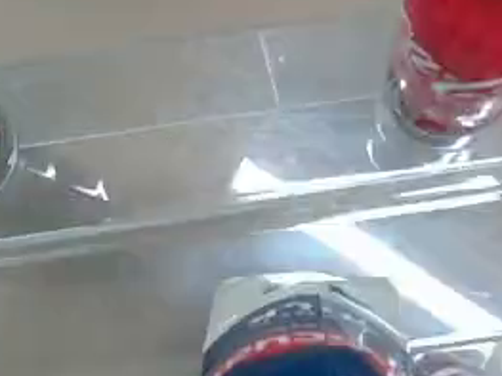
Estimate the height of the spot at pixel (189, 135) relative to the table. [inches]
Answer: 6.0 inches
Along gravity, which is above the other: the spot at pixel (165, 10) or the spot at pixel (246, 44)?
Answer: the spot at pixel (246, 44)
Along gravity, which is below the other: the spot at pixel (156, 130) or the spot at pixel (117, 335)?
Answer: the spot at pixel (117, 335)
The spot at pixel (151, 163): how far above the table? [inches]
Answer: 6.0 inches
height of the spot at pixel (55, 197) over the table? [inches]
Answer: 6.0 inches
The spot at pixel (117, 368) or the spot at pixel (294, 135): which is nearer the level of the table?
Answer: the spot at pixel (117, 368)
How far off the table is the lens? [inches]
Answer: 18.4 inches
